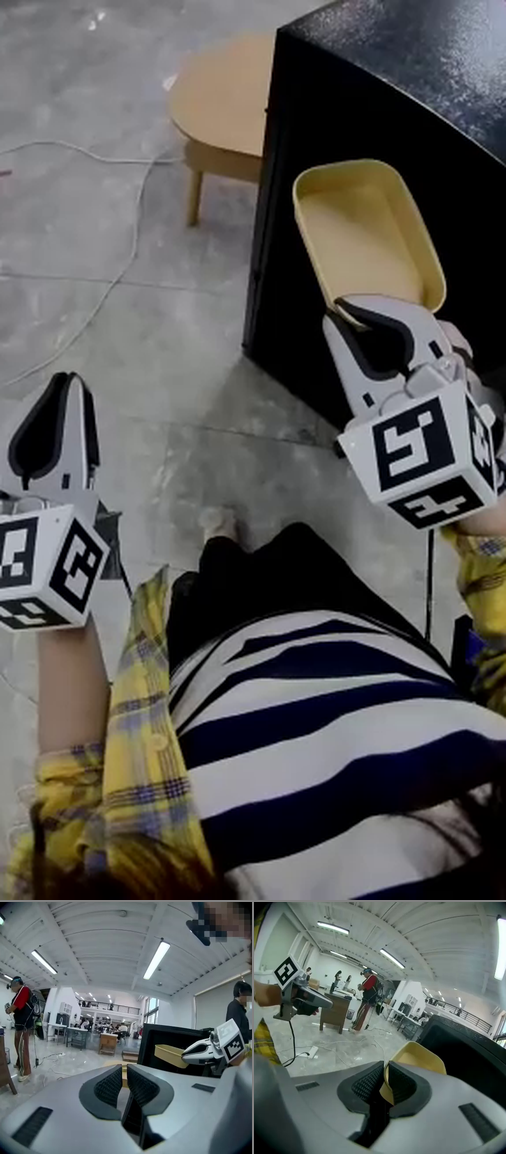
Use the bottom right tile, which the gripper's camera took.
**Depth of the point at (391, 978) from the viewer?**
Close to 464.4cm.

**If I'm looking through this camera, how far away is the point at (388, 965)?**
It's 332.5cm away.

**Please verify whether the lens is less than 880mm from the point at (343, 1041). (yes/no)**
No.

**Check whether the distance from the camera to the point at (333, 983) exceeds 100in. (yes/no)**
No.

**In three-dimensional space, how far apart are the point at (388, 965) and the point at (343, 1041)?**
431.0cm

